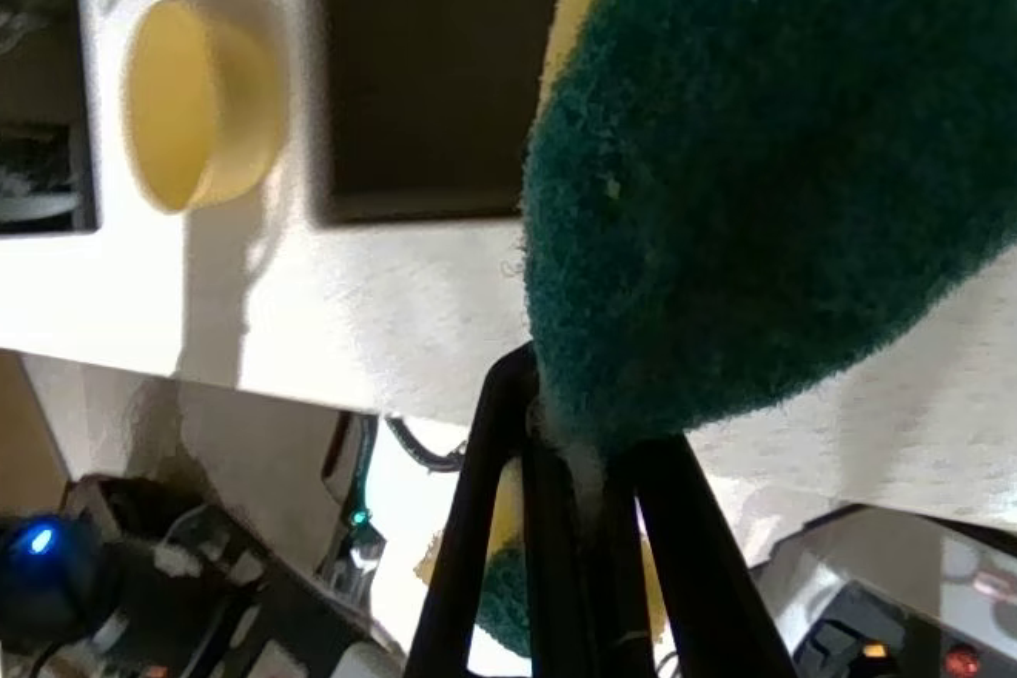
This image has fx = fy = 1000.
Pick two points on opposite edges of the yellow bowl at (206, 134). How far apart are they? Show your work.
True span ≈ 11.6 cm
Edge pixels: (195, 5), (212, 204)
Span in pixels = √((212 − 195)² + (204 − 5)²) = 200 px
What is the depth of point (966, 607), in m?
0.924
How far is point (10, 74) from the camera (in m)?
0.909
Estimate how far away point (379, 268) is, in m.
0.530
